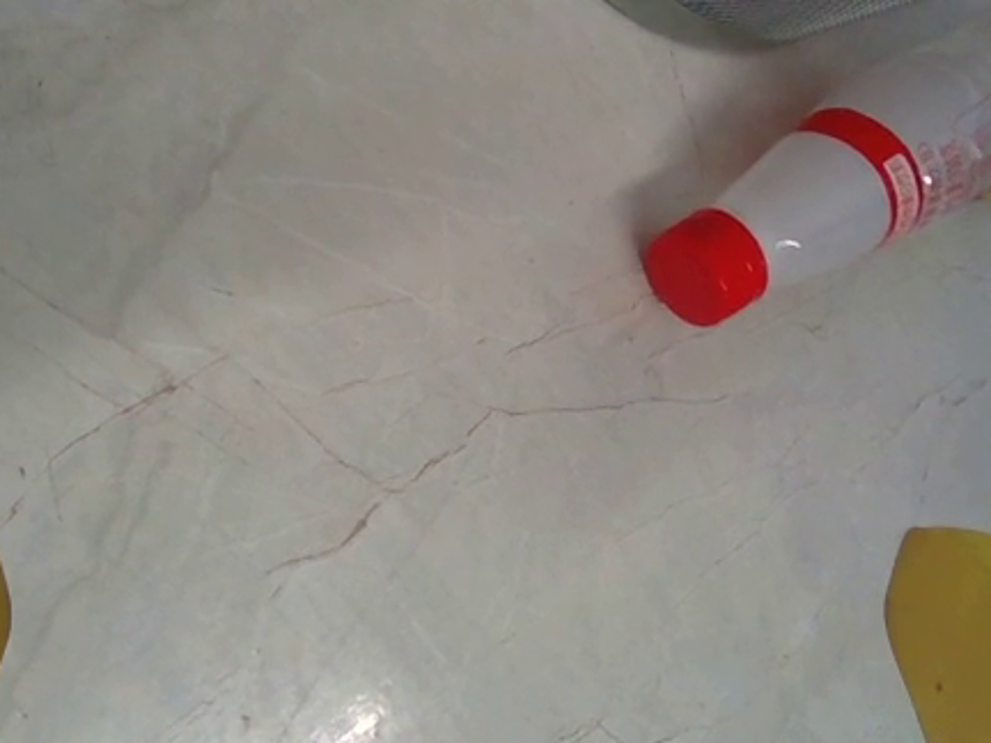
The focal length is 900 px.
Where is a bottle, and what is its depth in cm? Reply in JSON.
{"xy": [914, 138], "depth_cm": 26.4}
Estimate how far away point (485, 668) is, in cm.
21.4
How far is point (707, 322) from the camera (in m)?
0.255
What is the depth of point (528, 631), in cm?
22.3
